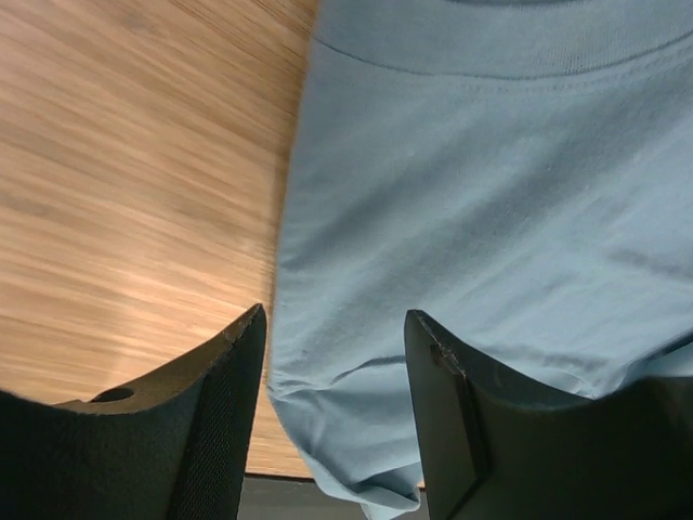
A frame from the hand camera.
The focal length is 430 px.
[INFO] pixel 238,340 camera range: 0.109m
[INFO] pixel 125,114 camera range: 0.121m
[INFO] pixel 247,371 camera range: 0.118m
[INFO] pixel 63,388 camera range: 0.190m
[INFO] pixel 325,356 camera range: 0.213m
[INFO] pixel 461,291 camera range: 0.205m
